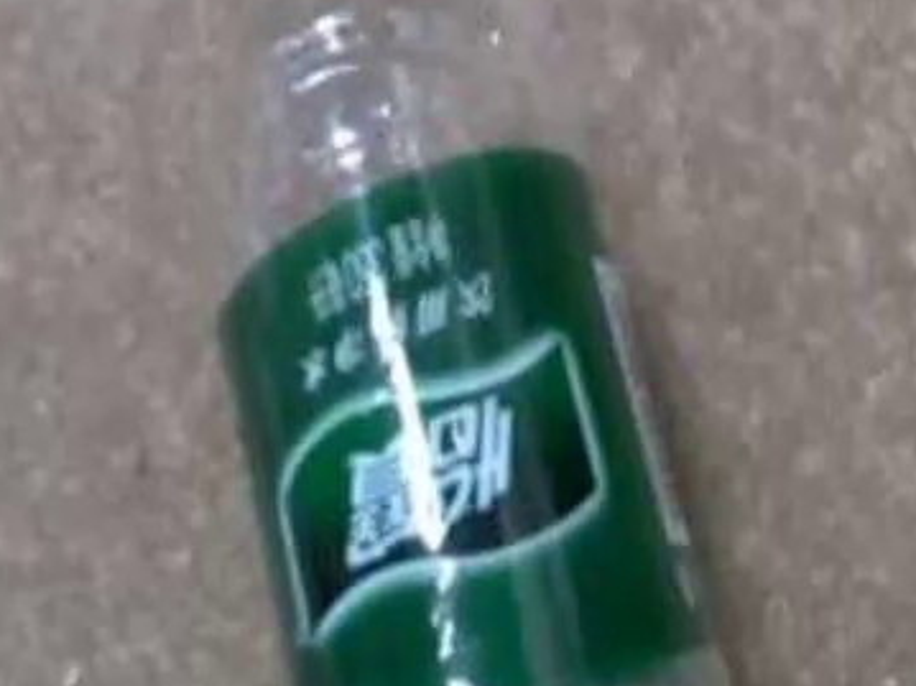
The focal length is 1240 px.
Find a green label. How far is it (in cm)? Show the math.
Position in the image: (475, 539)
Endpoints: (262, 514), (641, 411)
Apparent size = √((641 - 262)² + (514 - 411)²) = 393 px
Physical size ≈ 5.5 cm
Distance from the camera = focal length · physical size / apparent size = 1240 · 5.5 / 393 = 17.4 cm
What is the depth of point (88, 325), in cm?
24.8
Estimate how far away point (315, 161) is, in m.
0.18
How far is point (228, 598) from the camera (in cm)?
22.8
